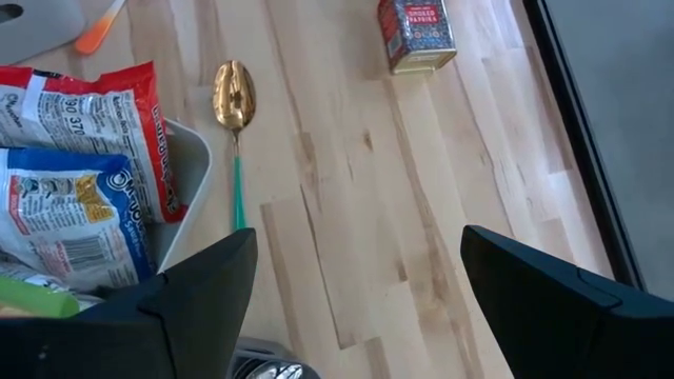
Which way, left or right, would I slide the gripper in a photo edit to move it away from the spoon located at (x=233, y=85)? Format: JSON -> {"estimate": "right"}
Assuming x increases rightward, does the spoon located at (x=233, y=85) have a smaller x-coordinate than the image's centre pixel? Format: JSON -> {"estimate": "yes"}
